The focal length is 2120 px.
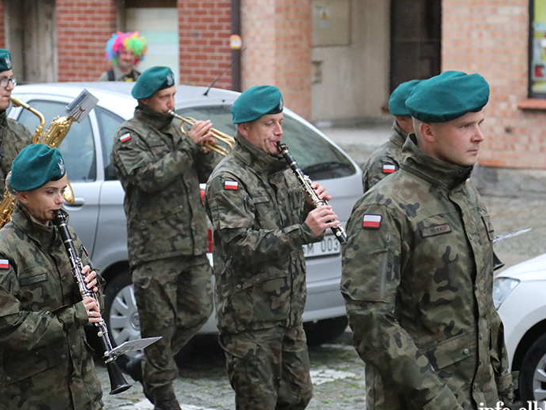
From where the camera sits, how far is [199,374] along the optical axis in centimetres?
1447

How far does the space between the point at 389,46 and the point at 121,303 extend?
1825 centimetres

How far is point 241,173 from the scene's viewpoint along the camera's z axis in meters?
10.4

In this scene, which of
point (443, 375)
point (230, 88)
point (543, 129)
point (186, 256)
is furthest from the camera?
point (230, 88)

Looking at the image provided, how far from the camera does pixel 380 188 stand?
6936 millimetres

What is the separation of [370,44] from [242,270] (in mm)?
21999

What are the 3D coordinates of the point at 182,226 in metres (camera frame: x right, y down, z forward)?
(-0.54, 0.13, 12.72)

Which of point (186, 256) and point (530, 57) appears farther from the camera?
point (530, 57)

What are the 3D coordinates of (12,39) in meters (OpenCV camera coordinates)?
(-4.16, -2.65, 33.80)

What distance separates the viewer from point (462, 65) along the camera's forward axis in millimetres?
25420

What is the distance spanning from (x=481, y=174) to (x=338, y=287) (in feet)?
37.2

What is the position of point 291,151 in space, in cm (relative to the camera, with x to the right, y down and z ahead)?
(13, -37, 1492)

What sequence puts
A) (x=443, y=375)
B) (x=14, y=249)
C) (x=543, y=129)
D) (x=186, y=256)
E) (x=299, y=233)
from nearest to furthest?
(x=443, y=375)
(x=14, y=249)
(x=299, y=233)
(x=186, y=256)
(x=543, y=129)

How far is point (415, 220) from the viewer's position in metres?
6.80

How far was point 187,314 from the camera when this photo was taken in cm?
1295

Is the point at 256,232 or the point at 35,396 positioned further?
the point at 256,232

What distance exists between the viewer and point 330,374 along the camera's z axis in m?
14.3

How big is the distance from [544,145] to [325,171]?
32.6ft

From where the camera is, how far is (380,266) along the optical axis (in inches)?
262

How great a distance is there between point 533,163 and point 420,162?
17903mm

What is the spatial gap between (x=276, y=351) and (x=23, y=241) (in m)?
2.17

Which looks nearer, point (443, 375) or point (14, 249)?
point (443, 375)

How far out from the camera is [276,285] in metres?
10.3
